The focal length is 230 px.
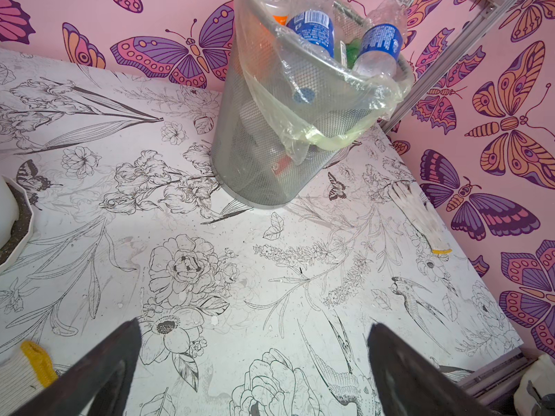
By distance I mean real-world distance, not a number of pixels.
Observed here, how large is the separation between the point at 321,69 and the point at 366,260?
1.318 ft

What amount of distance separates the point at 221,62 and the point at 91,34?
0.28 m

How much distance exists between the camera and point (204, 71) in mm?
576

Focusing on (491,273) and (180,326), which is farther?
(491,273)

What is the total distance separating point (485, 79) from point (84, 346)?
1032 millimetres

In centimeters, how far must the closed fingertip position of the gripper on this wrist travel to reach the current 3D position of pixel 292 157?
24.6

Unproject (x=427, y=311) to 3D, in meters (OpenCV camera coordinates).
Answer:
(0.313, 0.205, 0.531)

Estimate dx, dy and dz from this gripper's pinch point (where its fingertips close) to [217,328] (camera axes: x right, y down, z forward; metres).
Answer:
(-0.079, 0.116, 0.241)

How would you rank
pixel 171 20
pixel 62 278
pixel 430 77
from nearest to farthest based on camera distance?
pixel 62 278
pixel 171 20
pixel 430 77

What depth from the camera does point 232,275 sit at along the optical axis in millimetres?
384

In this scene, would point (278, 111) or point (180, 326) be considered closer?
point (278, 111)

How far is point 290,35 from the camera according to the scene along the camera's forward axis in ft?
0.77

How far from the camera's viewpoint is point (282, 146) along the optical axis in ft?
1.11

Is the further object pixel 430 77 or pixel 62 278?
pixel 430 77

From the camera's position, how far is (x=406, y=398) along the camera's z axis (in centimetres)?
8.6

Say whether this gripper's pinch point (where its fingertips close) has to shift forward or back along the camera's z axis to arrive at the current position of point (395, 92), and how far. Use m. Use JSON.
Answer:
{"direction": "forward", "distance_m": 0.169}

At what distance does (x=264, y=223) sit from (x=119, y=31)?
1.596 feet

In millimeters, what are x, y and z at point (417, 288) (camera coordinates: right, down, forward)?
(308, 167, 556)

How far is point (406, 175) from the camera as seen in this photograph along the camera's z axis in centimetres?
79.5

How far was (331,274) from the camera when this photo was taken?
471mm

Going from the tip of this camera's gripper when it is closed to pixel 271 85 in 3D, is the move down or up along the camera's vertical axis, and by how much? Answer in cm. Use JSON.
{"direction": "up", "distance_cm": 18.5}

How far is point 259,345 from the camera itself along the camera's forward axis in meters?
0.35

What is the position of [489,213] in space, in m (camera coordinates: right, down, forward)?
(0.574, 0.012, 0.698)

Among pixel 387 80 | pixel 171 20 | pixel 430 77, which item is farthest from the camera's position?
pixel 430 77

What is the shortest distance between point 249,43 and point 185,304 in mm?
333

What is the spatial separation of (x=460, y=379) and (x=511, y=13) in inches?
32.43

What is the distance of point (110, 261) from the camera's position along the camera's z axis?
1.033 ft
